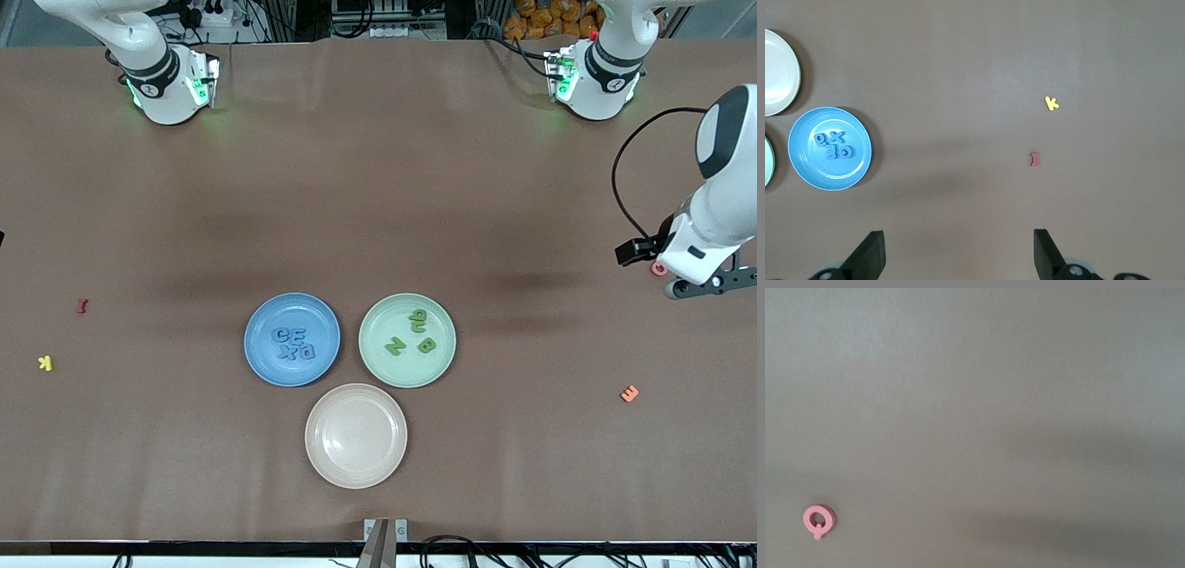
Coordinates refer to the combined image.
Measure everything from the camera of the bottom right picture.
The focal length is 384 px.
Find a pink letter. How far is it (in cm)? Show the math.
Pixel: (817, 519)
Edge pixels: (810, 506), (829, 530)
Size in pixels = sqrt((829 - 810)^2 + (530 - 506)^2) = 31 px
Real size: about 3.3 cm
Distance = focal length * real size / size in pixels = 384 * 3.3 / 31 = 40.9 cm
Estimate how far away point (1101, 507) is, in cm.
38.3
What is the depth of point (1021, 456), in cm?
37.8
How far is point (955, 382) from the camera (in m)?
0.366
